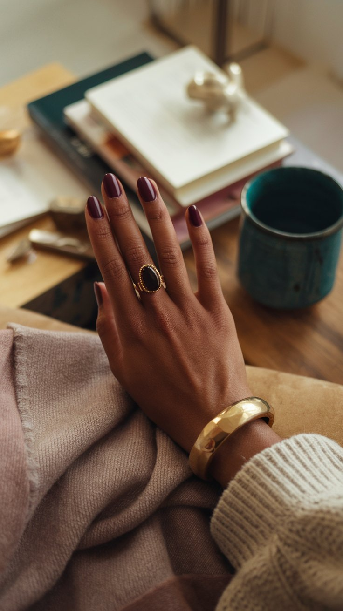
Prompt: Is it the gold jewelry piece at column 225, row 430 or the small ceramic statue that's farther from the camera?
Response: small ceramic statue

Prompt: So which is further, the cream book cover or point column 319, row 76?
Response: point column 319, row 76

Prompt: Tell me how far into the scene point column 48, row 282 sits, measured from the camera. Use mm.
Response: 685

